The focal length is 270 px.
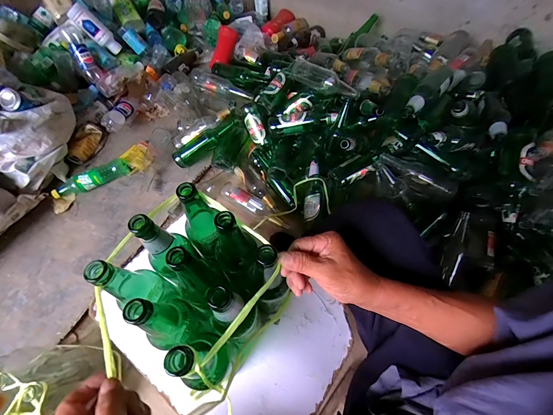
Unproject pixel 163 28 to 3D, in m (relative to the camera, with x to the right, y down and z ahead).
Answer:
(-0.483, -0.765, 1.159)

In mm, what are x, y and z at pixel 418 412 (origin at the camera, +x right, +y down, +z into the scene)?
(185, 267, 352)

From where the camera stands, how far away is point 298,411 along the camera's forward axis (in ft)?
1.49

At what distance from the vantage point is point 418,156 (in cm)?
79.5

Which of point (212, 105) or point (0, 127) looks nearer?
point (0, 127)

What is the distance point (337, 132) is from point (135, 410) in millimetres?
815

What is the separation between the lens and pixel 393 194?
79.3cm

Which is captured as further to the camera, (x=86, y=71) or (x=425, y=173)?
(x=86, y=71)

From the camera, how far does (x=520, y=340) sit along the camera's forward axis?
28.0 centimetres

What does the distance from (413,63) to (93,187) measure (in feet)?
3.79

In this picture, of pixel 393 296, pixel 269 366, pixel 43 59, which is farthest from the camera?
pixel 43 59

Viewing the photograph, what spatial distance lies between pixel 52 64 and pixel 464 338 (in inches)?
54.36

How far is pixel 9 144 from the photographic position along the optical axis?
77.9 cm

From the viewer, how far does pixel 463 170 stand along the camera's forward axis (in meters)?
0.76

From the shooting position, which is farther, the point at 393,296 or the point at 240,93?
the point at 240,93

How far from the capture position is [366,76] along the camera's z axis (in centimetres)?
86.2

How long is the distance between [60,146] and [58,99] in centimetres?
16.6

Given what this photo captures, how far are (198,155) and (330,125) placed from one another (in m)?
0.46

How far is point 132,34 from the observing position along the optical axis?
3.553 feet

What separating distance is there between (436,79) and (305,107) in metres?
0.39

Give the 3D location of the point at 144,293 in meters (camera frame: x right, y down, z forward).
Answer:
(-0.182, 0.118, 0.373)

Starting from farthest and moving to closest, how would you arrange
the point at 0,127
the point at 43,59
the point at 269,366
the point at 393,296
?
the point at 43,59 > the point at 0,127 > the point at 269,366 > the point at 393,296

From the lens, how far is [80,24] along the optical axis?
0.97 metres
